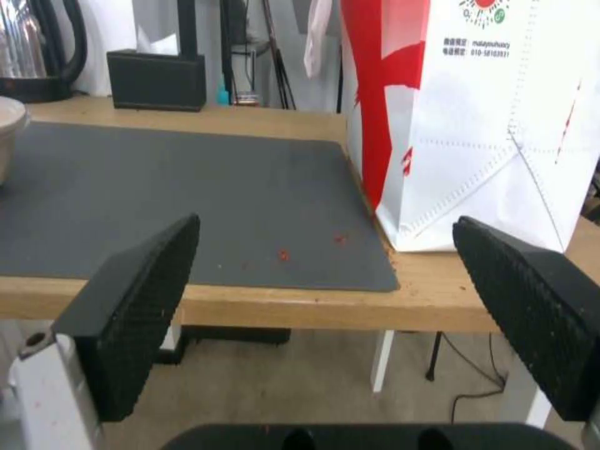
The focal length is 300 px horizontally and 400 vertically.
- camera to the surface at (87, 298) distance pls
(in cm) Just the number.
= 7.3
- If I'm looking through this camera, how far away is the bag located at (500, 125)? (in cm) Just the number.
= 28.2
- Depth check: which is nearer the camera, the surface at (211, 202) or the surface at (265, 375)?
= surface at (211, 202)
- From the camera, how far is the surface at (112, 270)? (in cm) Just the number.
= 8.2
